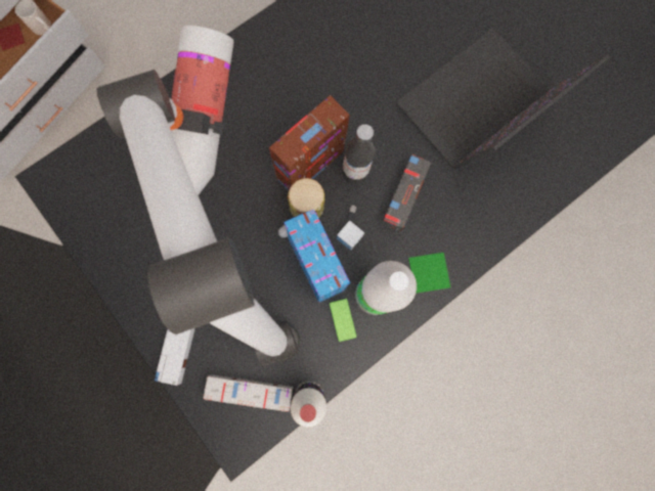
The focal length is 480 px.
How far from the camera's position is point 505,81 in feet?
3.80

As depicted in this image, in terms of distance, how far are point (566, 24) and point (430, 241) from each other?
67.1 centimetres

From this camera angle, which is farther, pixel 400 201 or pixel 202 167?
pixel 400 201

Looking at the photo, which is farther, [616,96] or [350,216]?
[616,96]

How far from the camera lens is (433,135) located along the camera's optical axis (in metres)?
1.13

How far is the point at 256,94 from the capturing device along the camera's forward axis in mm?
1149

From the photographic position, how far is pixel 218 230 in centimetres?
108.9

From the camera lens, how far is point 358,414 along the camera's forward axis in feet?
6.16

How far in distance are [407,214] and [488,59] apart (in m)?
0.45

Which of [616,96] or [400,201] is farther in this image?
[616,96]

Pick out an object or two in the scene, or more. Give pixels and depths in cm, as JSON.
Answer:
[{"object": "bottle", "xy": [201, 95], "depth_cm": 79.2}, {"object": "jar", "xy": [306, 197], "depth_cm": 100.5}]

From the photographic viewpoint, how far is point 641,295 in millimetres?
1991

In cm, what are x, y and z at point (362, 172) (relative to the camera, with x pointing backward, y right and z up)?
(-103.6, 7.7, 15.9)

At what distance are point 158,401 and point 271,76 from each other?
949 mm

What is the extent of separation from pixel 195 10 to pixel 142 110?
188.3cm

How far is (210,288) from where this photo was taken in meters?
0.39

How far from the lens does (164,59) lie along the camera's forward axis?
211.5 centimetres

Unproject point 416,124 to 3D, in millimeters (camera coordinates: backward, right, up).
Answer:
(-1135, 211, 289)
